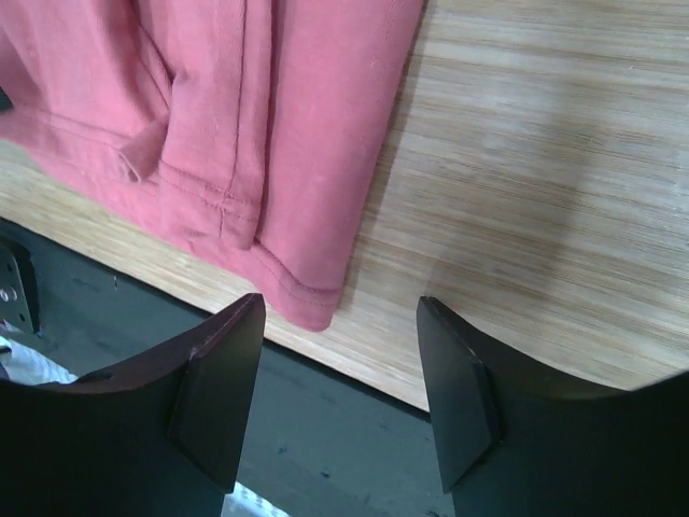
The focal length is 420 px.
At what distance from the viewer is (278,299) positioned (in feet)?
0.559

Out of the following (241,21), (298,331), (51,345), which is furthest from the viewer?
(51,345)

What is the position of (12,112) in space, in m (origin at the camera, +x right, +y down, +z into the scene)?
(-0.181, -0.079, 0.226)

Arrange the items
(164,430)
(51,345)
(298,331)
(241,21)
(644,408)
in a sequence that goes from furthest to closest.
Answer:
(51,345), (298,331), (241,21), (164,430), (644,408)

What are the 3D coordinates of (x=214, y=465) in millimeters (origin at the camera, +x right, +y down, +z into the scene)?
(-29, 46, 92)

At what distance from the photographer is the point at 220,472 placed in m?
0.097

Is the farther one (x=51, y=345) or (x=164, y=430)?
(x=51, y=345)

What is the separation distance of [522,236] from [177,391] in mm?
106

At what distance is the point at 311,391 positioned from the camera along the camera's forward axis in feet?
0.641

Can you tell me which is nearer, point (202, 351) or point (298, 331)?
point (202, 351)

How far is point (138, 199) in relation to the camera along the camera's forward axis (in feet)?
0.660

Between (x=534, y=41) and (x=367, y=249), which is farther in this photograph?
(x=367, y=249)

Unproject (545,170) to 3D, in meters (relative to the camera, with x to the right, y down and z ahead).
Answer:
(0.057, -0.025, 0.120)

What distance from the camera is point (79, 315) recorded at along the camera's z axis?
273mm

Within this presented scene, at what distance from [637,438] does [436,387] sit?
2.99 inches

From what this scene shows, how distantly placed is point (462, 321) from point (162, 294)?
17.2 cm

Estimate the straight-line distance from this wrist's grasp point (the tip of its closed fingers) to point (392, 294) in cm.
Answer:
2.3

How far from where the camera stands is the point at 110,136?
19.3 centimetres

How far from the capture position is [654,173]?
0.356 ft

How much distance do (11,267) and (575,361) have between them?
33.1 centimetres

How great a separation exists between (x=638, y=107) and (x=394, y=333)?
0.106 m

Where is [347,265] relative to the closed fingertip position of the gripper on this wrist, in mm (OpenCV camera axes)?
(3, -15, 12)

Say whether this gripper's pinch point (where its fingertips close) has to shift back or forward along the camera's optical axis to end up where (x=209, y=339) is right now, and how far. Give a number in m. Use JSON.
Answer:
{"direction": "back", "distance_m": 0.049}

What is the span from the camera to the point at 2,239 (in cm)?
28.0

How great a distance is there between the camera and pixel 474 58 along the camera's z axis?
4.68 inches

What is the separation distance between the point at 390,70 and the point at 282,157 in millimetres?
48

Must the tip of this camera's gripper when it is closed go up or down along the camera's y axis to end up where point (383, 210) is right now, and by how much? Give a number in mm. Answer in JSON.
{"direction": "up", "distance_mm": 35}
